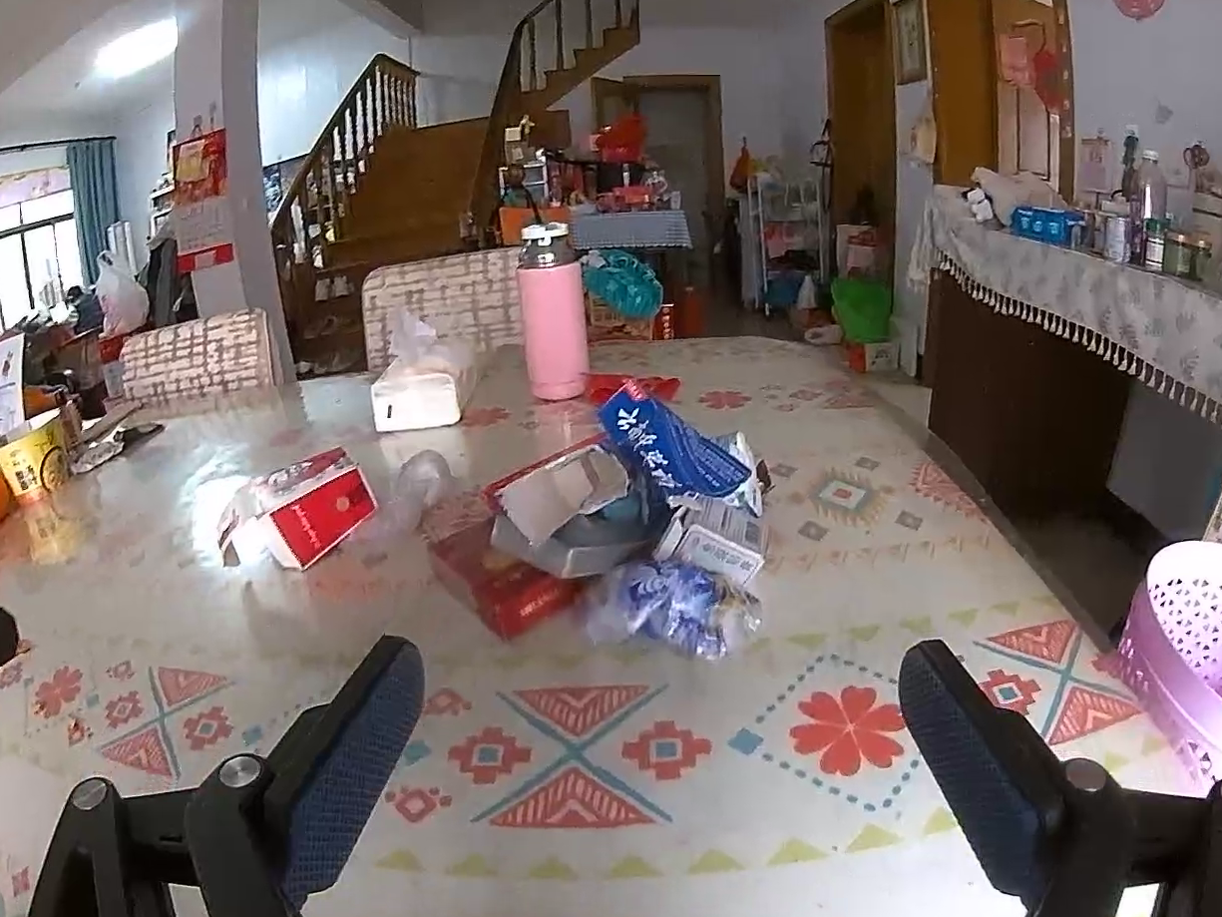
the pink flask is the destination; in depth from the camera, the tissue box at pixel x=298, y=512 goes farther
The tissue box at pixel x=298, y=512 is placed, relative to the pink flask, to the left in this shot.
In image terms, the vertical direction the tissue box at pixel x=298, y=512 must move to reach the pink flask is up.
